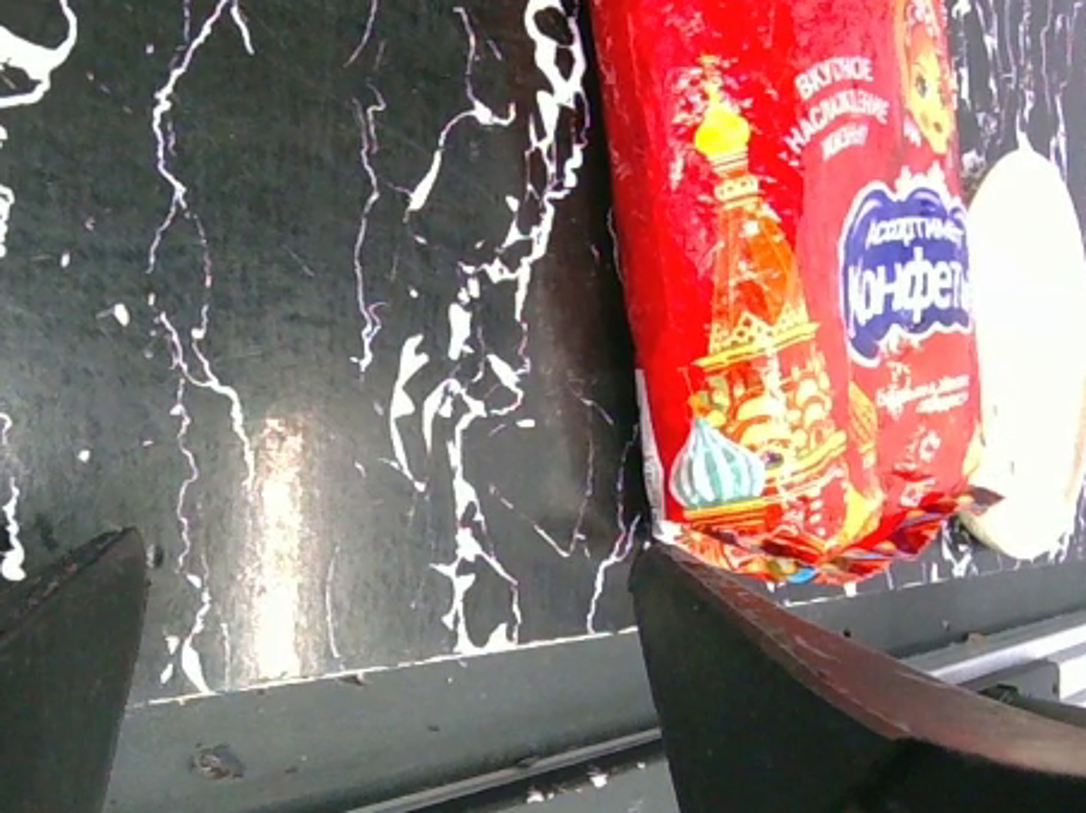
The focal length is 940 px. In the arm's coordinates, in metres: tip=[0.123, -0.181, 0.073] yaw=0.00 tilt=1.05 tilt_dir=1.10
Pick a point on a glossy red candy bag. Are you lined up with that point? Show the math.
Glossy red candy bag: pixel (768, 25)
Spot straight below the gripper: (198, 539)
Gap right in the image ≈ 0.148 m
Gap up in the image ≈ 0.143 m
Image right, in the arm's axes = (cos(yaw), sin(yaw)) = (cos(0.00), sin(0.00)) = (1.000, 0.000)
Image up, in the arm's axes = (-sin(yaw), cos(yaw)) = (0.000, 1.000)
Move = gap right * image right + gap up * image up = 0.148 * (1.000, 0.000) + 0.143 * (0.000, 1.000) = (0.148, 0.143) m
Target = tip + move = (0.123, -0.181) + (0.148, 0.143) = (0.271, -0.038) m
Length of the move = sqrt(0.148^2 + 0.143^2) = 0.206 m
Lined up (within 0.02 m)? 0.206 >= 0.02, so no
